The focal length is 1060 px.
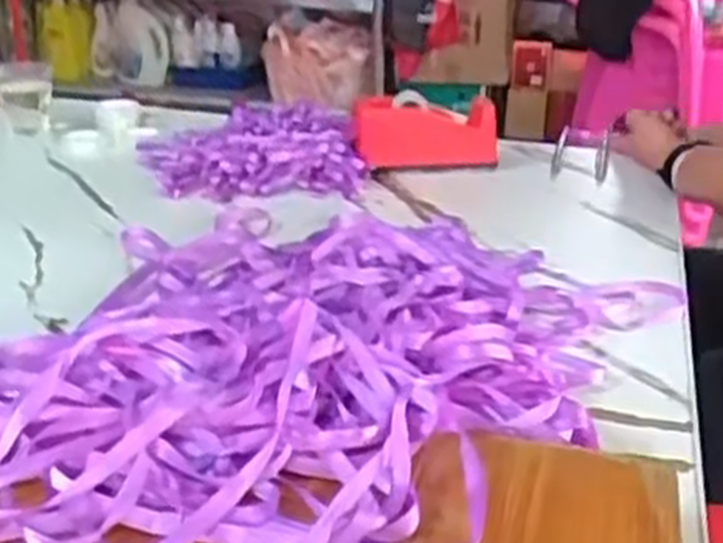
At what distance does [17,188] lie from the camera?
1.06 m

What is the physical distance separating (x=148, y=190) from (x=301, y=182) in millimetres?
150

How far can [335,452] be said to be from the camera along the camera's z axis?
20.38 inches

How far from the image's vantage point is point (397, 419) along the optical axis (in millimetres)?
522

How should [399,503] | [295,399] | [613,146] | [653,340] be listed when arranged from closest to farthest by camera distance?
[399,503] < [295,399] < [653,340] < [613,146]

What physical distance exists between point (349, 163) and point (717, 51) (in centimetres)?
174.1

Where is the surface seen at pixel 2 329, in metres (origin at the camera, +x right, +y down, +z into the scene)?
(-0.260, 0.042, 0.787)

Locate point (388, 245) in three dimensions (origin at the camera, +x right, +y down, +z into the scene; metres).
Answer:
(0.021, -0.019, 0.802)

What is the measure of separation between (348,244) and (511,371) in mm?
248

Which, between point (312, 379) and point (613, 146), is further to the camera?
point (613, 146)

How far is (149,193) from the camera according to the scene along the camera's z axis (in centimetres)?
102.9

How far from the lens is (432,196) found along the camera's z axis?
1112mm

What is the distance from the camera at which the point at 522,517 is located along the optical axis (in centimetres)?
49.3

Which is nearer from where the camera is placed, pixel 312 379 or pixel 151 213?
pixel 312 379

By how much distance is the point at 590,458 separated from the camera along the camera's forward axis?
0.55 m

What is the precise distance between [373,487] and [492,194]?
2.125 feet

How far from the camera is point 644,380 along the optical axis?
70.9 centimetres

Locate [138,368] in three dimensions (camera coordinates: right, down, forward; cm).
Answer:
(-11.9, 5.2, 57.7)

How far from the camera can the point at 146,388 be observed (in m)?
0.56

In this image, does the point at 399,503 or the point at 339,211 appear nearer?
the point at 399,503

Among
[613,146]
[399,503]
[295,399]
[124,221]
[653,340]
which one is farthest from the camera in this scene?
[613,146]

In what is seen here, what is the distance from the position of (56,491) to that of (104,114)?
814 millimetres

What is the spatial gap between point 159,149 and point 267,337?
0.60 meters
